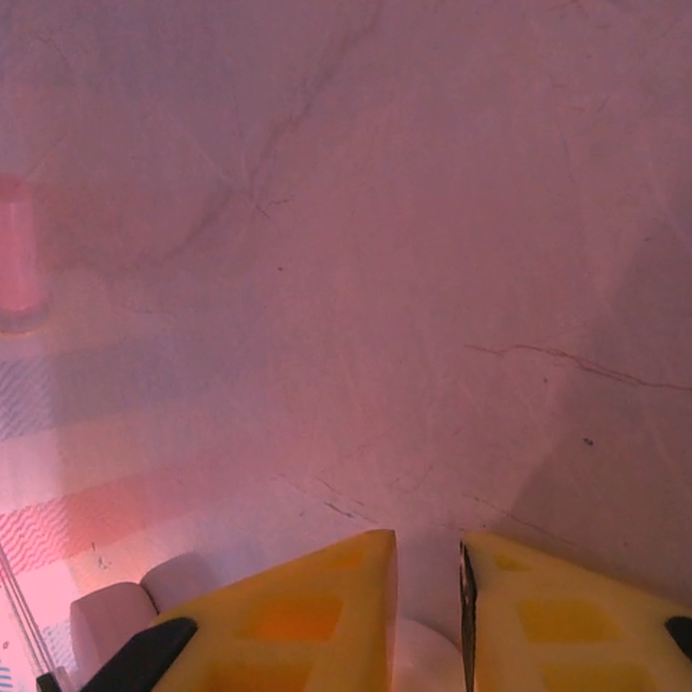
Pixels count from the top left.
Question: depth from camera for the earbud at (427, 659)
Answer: 10.9 centimeters

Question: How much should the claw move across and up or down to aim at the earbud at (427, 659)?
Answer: 0.0 centimeters to the left and 3.0 centimeters down

